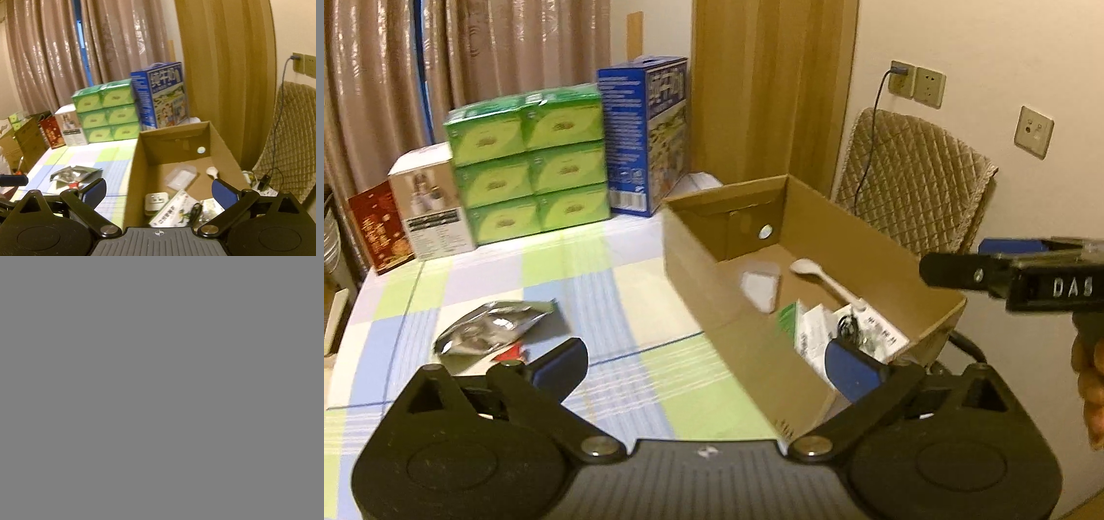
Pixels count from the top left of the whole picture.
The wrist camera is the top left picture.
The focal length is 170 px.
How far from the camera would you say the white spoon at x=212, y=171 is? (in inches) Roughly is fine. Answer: about 18 inches
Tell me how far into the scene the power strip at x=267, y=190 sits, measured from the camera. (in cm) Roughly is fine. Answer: about 63 centimeters
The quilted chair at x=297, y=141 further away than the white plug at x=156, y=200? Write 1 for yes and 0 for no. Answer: 1
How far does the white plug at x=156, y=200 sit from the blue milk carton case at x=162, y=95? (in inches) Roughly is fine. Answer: about 17 inches
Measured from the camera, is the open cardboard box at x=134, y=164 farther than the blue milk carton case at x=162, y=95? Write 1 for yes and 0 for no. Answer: 0
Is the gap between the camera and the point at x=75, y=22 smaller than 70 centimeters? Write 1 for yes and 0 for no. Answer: 0
